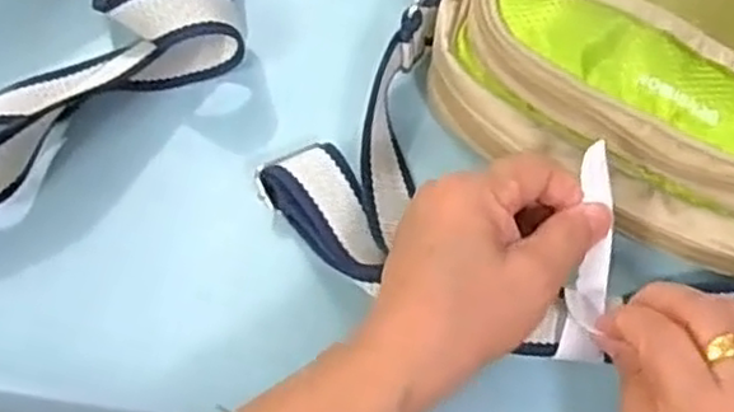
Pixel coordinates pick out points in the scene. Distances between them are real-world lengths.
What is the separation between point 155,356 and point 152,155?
10.2 cm

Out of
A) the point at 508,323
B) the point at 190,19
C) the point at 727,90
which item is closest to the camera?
the point at 508,323

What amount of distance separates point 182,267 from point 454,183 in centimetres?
14.7

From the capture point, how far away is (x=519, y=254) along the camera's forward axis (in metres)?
0.311

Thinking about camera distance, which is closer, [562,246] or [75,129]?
[562,246]

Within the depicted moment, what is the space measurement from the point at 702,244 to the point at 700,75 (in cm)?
7.4

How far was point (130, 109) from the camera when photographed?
1.405 ft

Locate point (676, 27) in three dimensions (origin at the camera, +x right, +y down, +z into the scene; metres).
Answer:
(0.132, -0.076, 0.363)

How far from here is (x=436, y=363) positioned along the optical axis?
11.91 inches

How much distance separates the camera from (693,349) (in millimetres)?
307

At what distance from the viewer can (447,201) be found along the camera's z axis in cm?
31.3

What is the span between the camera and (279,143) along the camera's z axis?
42.6cm

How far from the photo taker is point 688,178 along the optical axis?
0.372 meters

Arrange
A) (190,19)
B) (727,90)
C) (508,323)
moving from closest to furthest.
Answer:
(508,323), (727,90), (190,19)

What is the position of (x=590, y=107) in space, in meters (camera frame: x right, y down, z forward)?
(0.098, -0.043, 0.372)

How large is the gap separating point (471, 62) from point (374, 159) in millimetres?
64

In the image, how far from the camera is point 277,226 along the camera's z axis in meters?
0.403

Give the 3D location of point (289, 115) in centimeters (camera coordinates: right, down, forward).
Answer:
(-3.9, -4.6, 43.2)

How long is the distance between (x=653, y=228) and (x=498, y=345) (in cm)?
11.3

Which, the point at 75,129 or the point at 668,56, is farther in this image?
the point at 75,129

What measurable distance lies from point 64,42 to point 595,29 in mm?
275

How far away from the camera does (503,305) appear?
304 mm

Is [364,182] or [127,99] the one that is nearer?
[364,182]
